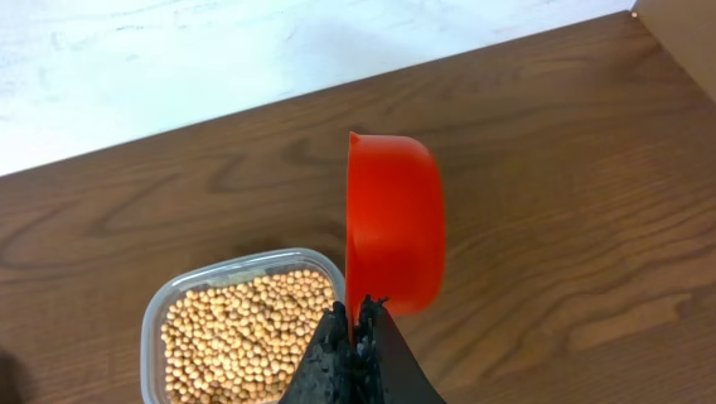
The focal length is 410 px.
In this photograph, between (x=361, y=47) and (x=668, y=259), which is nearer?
(x=668, y=259)

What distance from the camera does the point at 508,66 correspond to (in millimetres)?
506

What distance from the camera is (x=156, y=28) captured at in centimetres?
36.9

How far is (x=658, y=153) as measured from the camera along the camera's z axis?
438 mm

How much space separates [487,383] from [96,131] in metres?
0.47

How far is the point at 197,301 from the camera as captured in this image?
33.1 centimetres

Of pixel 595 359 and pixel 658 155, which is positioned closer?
pixel 595 359

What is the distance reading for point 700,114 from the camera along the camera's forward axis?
18.05 inches

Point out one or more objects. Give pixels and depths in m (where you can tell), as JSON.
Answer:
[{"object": "white wall", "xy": [196, 47], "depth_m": 0.399}, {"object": "tan beans", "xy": [248, 337], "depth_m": 0.317}, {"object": "red scoop", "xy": [393, 236]}]

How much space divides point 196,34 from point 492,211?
13.35 inches

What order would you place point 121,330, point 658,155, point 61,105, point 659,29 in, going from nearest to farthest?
point 121,330 < point 61,105 < point 658,155 < point 659,29

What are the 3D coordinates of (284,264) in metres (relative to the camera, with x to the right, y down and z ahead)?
(-0.061, 0.051, 0.336)

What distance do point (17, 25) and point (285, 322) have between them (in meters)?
0.33

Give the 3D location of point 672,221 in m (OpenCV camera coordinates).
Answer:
(0.303, 0.019, 0.401)

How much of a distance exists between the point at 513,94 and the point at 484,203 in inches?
6.09

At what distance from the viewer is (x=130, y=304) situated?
38.7 cm

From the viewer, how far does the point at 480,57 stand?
51.5 cm

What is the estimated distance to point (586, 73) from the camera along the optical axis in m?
0.49
